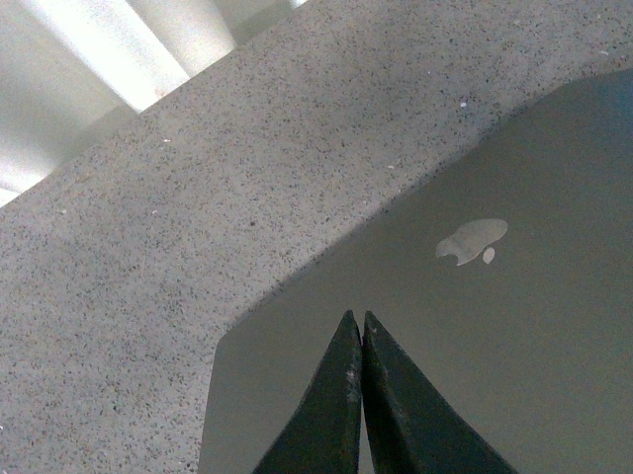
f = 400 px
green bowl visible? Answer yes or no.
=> No
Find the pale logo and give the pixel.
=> (472, 241)
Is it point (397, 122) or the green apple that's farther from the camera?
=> Not in view
